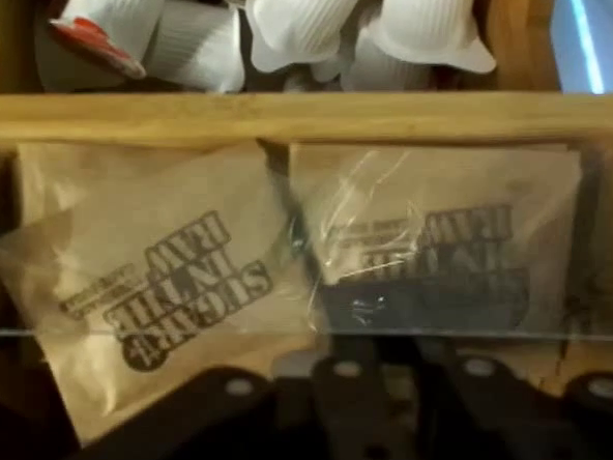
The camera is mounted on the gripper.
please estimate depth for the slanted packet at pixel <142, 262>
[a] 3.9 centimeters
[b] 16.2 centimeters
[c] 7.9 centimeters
b
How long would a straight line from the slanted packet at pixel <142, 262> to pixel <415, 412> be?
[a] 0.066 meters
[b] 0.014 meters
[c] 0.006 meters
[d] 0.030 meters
a
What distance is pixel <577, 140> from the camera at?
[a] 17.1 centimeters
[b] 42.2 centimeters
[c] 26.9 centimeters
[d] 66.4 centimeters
a
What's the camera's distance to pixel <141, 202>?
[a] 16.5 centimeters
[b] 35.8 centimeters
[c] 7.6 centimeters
a
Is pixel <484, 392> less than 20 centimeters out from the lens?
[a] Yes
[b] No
a
